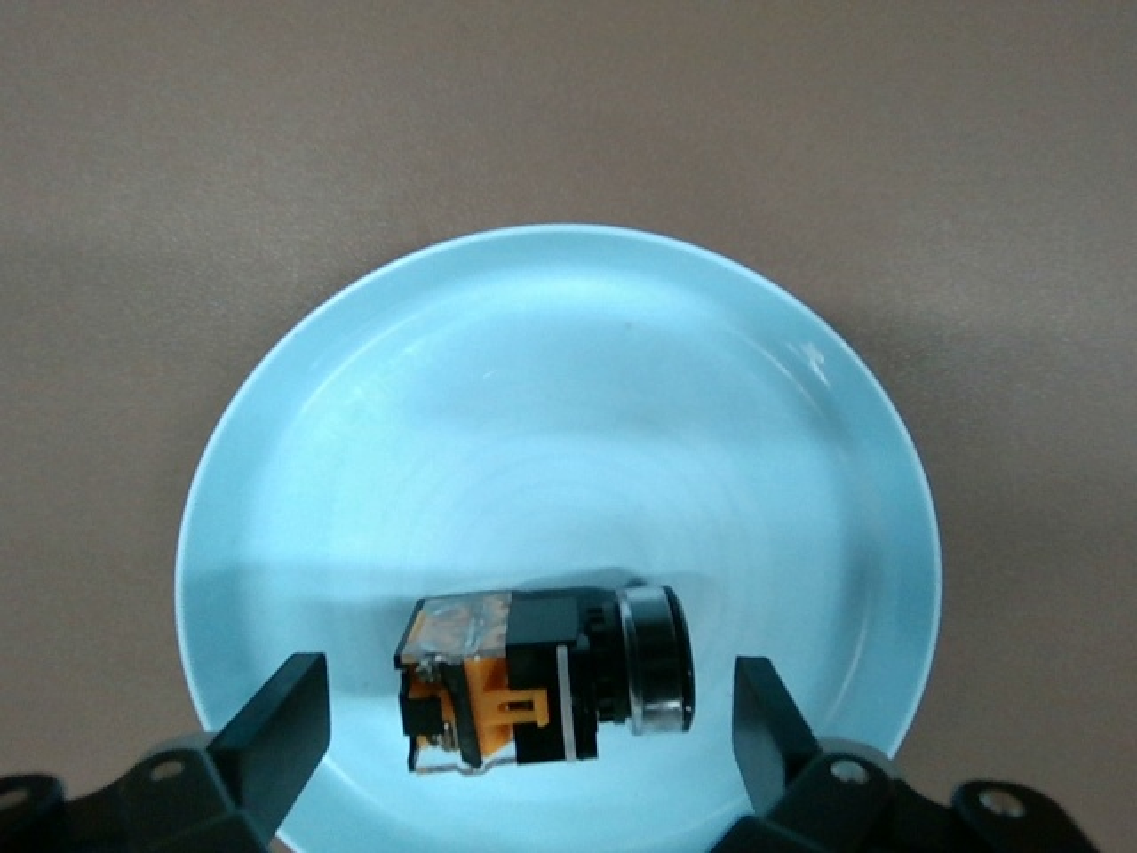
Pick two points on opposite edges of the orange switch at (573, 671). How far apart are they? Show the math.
True size ≈ 6.6 cm
Endpoints: (401, 691), (690, 659)
Size in pixels = √((690 − 401)² + (691 − 659)²) = 291 px
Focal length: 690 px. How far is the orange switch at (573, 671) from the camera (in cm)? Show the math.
Depth = focal length × true size ÷ size in pixels = 690 × 6.6 ÷ 291 = 15.6 cm
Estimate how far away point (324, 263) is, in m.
0.171
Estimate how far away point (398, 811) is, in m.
0.191
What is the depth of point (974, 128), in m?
0.174
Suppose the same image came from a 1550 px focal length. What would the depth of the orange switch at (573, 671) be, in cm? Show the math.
Depth = focal length × true size ÷ size in pixels = 1550 × 6.6 ÷ 291 = 35.2 cm
